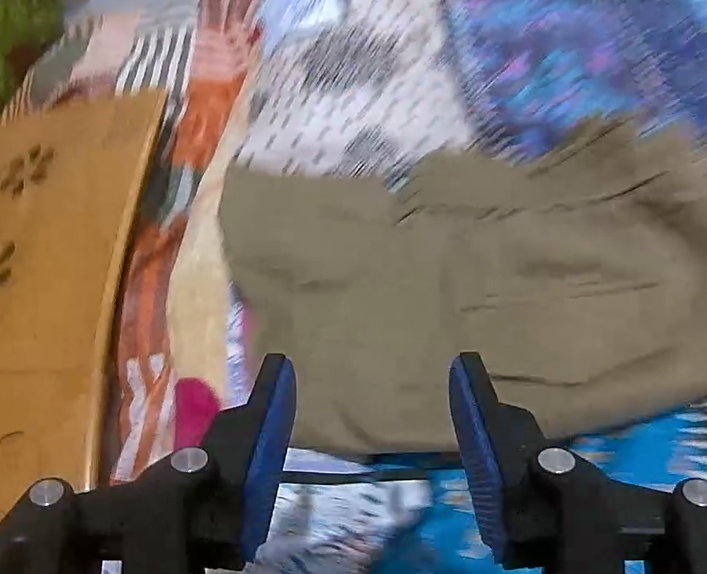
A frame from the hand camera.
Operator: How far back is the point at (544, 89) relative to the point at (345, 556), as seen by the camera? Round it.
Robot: 18cm.
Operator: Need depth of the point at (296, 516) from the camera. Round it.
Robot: 24cm.
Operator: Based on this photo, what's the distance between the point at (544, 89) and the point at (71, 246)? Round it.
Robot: 46cm.
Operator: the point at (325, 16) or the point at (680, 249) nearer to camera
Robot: The point at (680, 249).
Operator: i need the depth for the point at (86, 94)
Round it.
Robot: 56cm.
